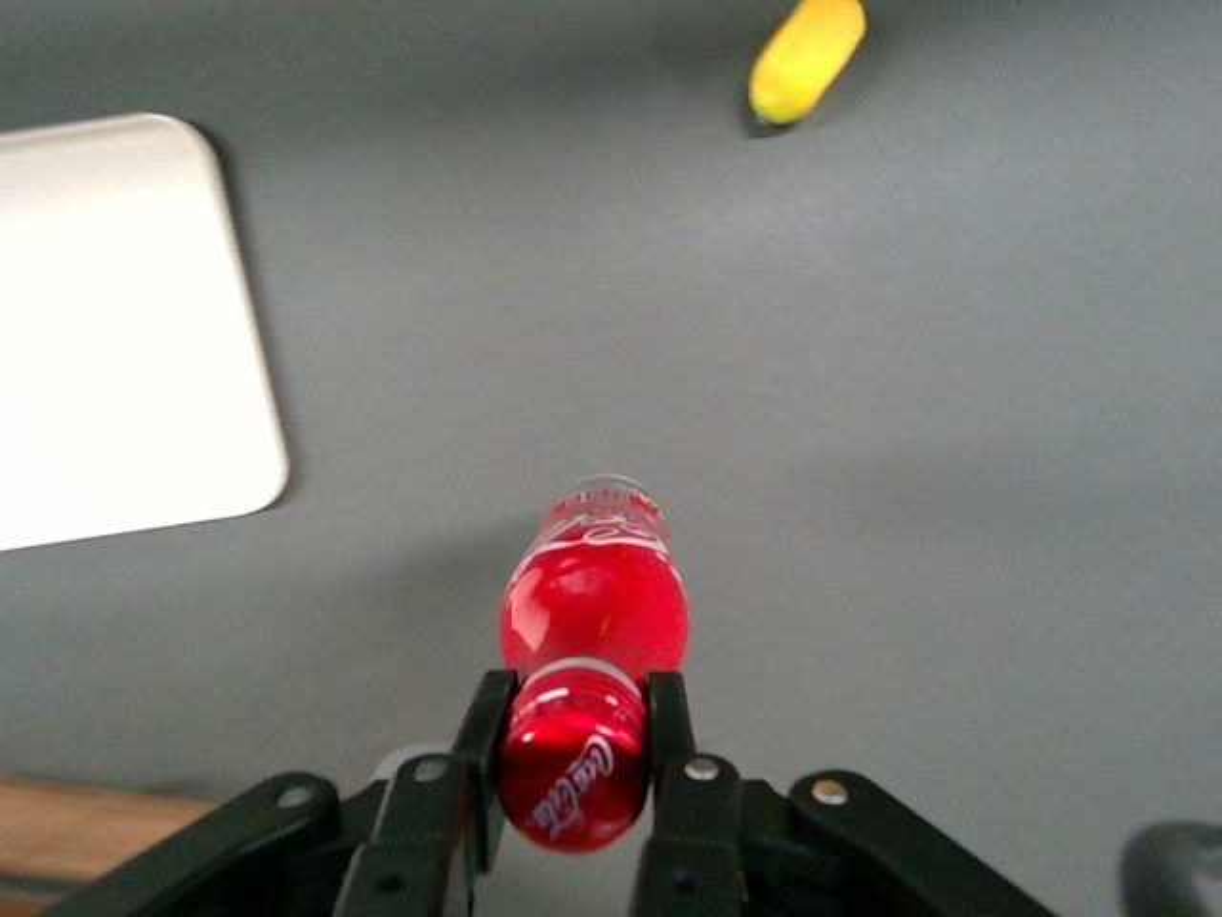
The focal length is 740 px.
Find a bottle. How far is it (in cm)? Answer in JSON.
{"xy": [596, 602], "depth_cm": 16.3}
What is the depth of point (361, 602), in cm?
53.2
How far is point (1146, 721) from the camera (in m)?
0.568
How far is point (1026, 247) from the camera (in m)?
0.499
